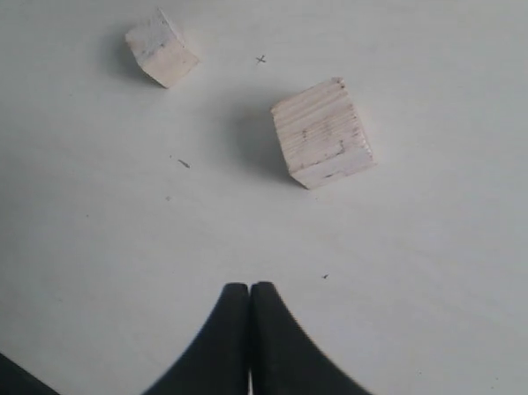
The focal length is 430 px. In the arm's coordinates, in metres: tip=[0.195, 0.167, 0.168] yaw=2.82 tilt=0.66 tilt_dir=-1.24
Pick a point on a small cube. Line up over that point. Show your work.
Small cube: pixel (325, 147)
Where the gripper would land: (361, 285)
Error right in the image ≈ -0.013 m
Error up in the image ≈ 0.085 m
Image right, in the arm's axes = (cos(yaw), sin(yaw)) = (cos(2.82), sin(2.82)) = (-0.949, 0.316)
Image up, in the arm's axes = (-sin(yaw), cos(yaw)) = (-0.316, -0.949)
Move = error right * image right + error up * image up = -0.013 * (-0.949, 0.316) + 0.085 * (-0.316, -0.949) = (-0.015, -0.085) m
New position = tip + move = (0.195, 0.167) + (-0.015, -0.085) = (0.180, 0.082) m
Distance to move = sqrt((-0.015)^2 + (-0.085)^2) = 0.086 m
Lined up before the move (within 0.02 m)? 0.086 >= 0.02, so no
